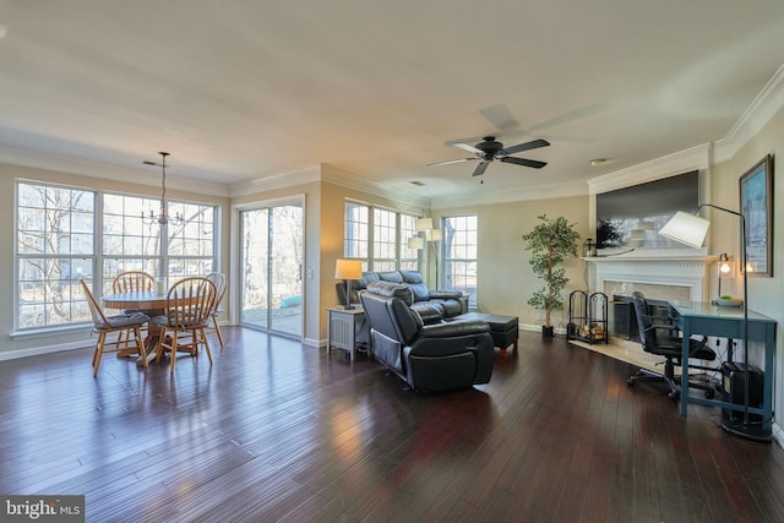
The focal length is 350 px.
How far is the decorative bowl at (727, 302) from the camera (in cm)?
327.9
